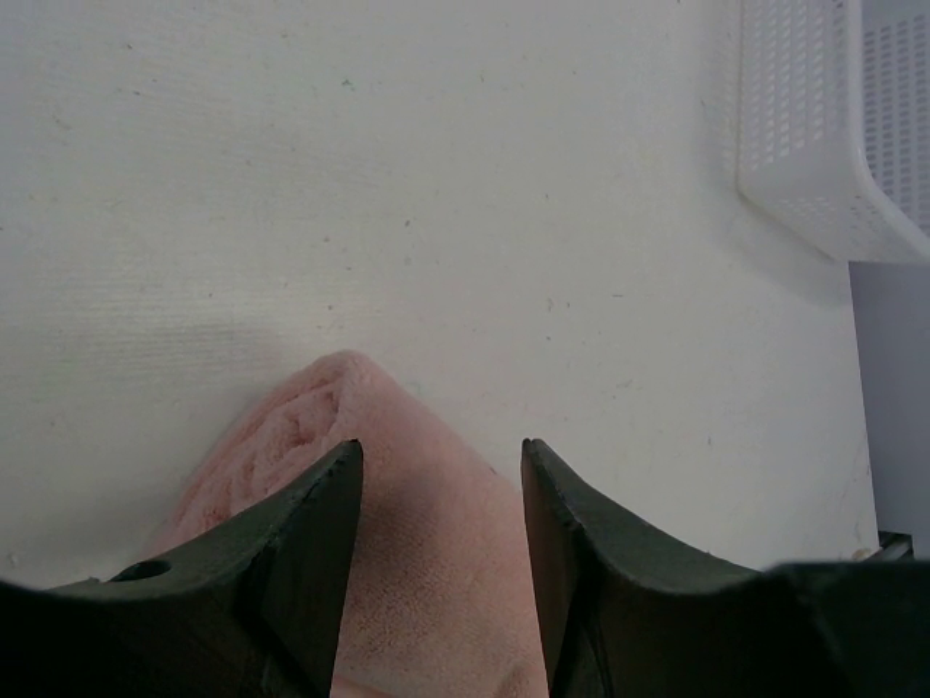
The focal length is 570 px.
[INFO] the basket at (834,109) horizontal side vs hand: right
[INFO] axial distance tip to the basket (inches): 12.2
